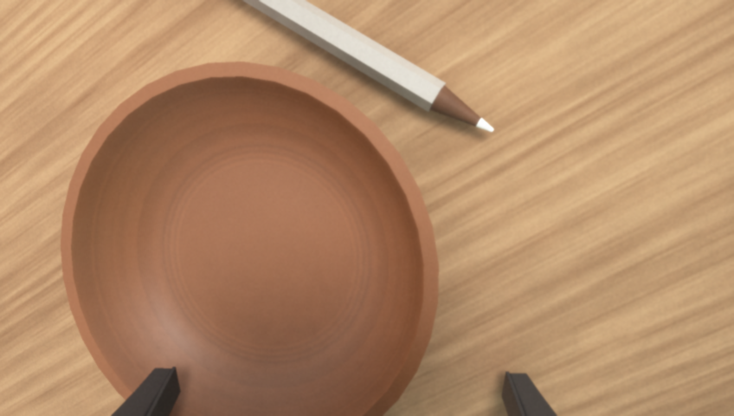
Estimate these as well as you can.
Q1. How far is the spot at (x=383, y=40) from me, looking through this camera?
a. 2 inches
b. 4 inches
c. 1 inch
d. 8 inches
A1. b. 4 inches

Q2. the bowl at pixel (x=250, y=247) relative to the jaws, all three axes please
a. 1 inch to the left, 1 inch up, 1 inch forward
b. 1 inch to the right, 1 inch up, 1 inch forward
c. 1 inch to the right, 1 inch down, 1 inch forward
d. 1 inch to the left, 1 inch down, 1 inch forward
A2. a. 1 inch to the left, 1 inch up, 1 inch forward

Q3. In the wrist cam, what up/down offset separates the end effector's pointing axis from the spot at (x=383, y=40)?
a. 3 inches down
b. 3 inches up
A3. b. 3 inches up

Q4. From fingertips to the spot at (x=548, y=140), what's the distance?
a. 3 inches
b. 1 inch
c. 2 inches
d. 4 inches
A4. a. 3 inches

